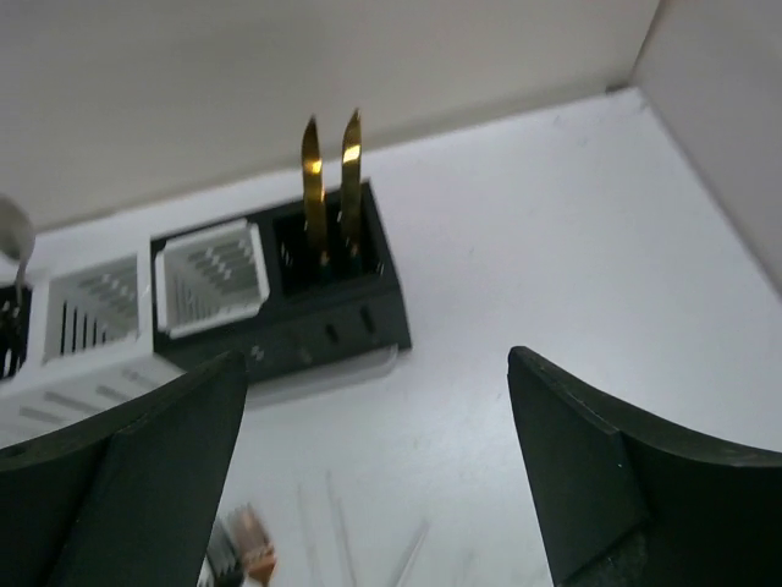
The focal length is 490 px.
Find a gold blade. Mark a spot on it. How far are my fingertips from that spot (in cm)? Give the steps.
Where the fingertips would meet: at (376, 359), depth ≈ 14.9 cm
Gold blade: at (351, 141), depth ≈ 36.5 cm
Ahead = object depth - fingertip depth = 36.5 - 14.9 = 21.6 cm
Right of the fingertips ≈ -2.7 cm
Down from the fingertips ≈ -13.7 cm
Distance = √(ahead² + right² + down²) = √(21.6² + (-2.7)² + (-13.7)²) = 25.7 cm
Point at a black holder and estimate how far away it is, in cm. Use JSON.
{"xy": [335, 312], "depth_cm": 35.8}
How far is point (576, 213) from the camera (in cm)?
51.6
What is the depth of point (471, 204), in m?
0.534
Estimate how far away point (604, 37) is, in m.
0.538
